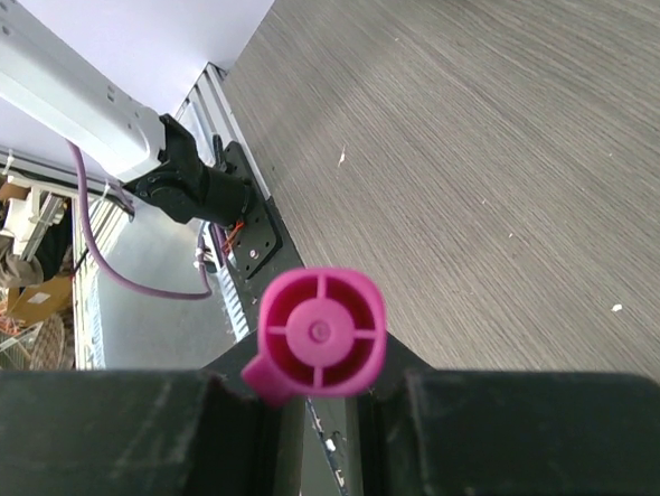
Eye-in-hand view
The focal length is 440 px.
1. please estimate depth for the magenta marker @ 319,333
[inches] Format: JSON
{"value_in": 2.6}
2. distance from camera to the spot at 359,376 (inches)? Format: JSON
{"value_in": 2.5}
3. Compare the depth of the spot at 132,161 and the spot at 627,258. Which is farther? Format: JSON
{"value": "spot at 132,161"}
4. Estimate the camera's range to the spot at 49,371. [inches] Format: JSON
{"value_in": 1.4}
